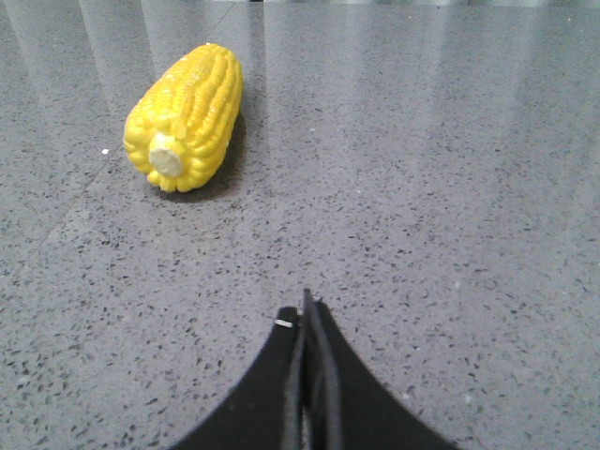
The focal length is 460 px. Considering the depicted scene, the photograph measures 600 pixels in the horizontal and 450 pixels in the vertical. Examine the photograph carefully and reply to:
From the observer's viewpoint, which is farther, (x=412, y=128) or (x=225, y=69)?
(x=412, y=128)

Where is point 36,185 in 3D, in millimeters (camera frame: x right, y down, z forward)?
(-143, -16, 256)

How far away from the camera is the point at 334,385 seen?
77 mm

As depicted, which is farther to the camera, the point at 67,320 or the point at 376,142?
the point at 376,142

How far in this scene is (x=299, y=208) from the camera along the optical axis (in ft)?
0.785

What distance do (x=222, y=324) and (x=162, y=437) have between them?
45 millimetres

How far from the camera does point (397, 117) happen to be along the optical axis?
33.1 centimetres

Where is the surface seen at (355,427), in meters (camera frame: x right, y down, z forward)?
(0.008, 0.030, 0.065)

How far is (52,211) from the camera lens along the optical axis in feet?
0.774

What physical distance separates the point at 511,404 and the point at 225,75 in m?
0.233

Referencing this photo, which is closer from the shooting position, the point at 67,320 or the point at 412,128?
the point at 67,320

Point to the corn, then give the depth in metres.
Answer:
(188, 116), 0.226 metres

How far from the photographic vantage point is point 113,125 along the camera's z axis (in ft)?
1.046

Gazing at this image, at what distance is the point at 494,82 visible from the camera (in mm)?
390

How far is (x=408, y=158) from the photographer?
282 millimetres

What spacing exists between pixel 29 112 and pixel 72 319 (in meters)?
0.222

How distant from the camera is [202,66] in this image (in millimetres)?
277

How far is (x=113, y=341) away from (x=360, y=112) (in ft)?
0.782
